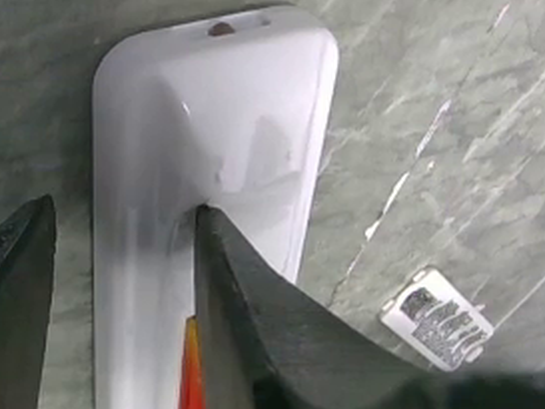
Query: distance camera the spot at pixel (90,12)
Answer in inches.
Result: Approx. 5.2 inches.
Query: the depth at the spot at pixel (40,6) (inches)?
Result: Approx. 4.9 inches.
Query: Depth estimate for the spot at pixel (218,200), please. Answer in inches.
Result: Approx. 6.0 inches.
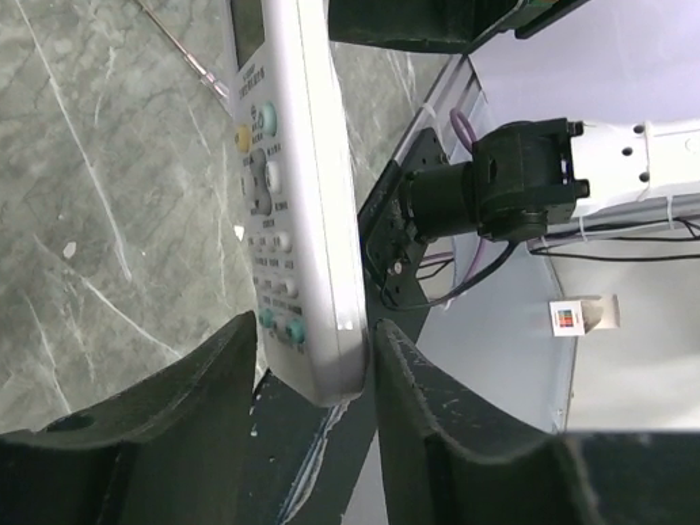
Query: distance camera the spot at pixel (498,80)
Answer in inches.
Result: Approx. 27.4 inches.
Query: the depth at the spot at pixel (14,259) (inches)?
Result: Approx. 8.6 inches.
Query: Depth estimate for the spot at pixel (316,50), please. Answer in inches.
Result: Approx. 4.8 inches.
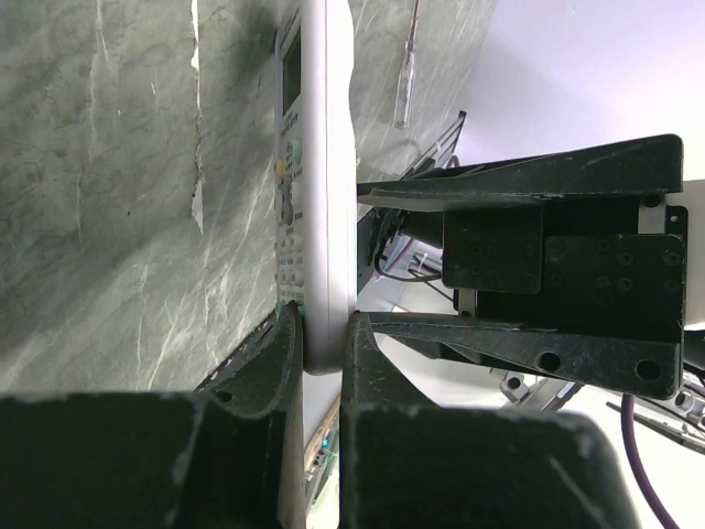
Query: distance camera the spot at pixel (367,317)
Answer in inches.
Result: Approx. 5.2 inches.
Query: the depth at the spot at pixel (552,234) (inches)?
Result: Approx. 7.4 inches.
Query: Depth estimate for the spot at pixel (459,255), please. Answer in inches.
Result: Approx. 8.3 inches.
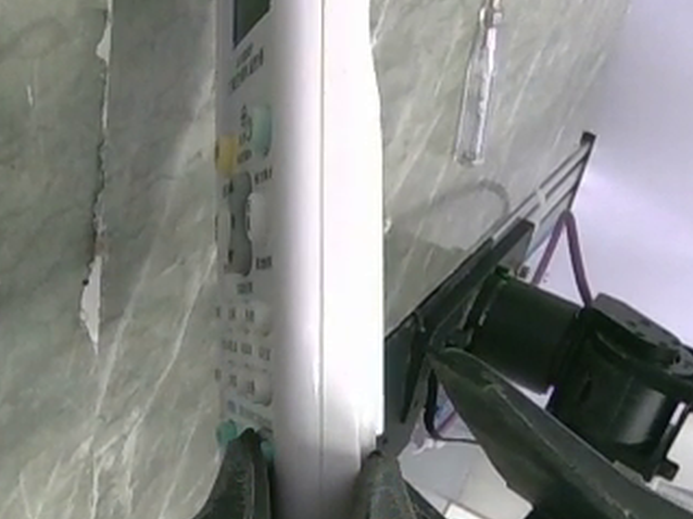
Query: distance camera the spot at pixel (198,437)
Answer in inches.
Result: Approx. 10.3 inches.
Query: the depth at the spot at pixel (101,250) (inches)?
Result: Approx. 7.2 inches.
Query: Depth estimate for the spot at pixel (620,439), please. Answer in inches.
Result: Approx. 18.7 inches.
